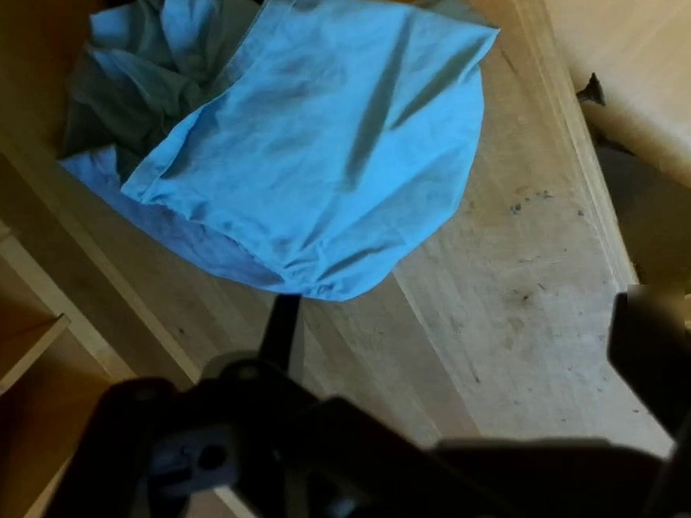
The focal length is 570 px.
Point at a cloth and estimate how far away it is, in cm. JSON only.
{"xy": [273, 123], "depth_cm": 37.1}
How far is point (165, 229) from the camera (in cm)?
49.9
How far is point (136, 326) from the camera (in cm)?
61.7
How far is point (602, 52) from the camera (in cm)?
71.6
